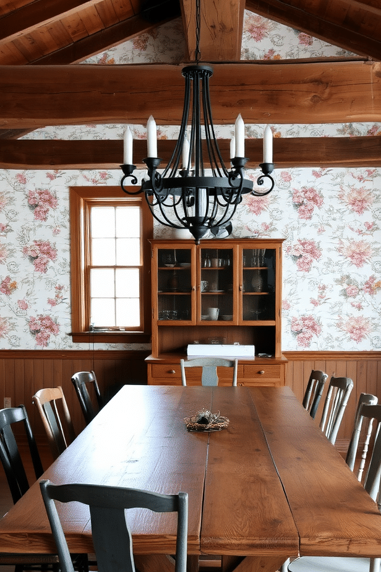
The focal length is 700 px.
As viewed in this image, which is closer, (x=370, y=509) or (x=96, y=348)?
(x=370, y=509)

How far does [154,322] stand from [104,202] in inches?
51.6

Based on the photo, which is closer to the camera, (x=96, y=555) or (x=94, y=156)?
(x=96, y=555)

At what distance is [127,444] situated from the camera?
9.61 feet

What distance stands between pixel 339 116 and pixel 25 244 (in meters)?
3.40

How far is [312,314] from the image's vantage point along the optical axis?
6.37 m

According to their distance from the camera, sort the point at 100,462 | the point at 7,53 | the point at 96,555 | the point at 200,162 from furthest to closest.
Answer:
the point at 7,53
the point at 200,162
the point at 100,462
the point at 96,555

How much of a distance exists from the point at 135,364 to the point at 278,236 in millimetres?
1757

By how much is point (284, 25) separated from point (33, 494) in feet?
17.0

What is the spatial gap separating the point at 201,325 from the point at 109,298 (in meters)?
1.00

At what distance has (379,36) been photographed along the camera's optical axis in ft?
18.4

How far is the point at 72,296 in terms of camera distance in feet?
21.2

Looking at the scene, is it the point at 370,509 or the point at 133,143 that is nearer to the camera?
the point at 370,509

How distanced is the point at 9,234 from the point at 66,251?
55 centimetres

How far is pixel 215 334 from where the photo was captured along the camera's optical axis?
6273mm

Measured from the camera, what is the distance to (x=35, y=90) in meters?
4.13

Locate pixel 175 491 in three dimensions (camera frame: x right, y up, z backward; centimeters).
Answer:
(-5, -68, -226)

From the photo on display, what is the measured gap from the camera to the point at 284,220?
636 centimetres

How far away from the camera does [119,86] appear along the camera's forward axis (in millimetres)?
4149

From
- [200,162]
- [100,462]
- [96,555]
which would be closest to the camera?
[96,555]

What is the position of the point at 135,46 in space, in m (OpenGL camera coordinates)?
(-0.49, 2.12, -6.41)

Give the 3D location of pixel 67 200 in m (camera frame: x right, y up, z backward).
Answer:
(-1.12, 0.77, -6.43)

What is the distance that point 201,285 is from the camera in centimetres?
603
